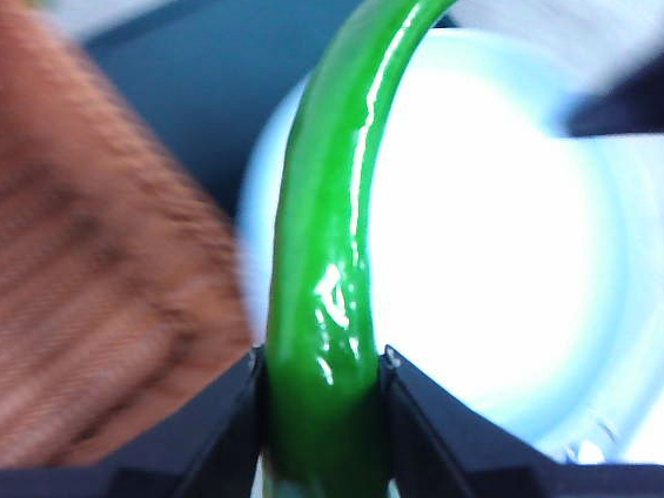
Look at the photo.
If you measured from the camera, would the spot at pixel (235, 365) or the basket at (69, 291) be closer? spot at pixel (235, 365)
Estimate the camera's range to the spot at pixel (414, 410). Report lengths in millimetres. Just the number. 98
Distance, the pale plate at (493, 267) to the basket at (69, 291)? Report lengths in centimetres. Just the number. 21.5
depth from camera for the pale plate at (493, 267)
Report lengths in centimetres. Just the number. 25.1
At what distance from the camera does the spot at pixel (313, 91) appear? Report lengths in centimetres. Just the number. 12.1
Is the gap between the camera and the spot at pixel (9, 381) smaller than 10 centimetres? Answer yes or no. No.
